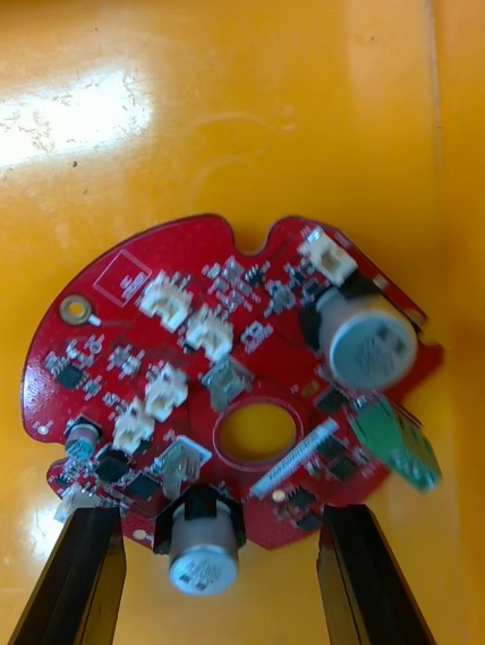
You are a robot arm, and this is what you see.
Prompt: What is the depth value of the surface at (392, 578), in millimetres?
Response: 82

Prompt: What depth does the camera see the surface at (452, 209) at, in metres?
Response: 0.097

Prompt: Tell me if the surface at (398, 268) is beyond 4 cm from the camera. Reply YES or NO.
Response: YES

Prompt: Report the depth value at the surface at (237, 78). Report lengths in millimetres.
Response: 91

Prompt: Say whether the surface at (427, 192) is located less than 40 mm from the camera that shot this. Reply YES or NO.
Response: NO

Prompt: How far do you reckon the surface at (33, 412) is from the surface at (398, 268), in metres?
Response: 0.088

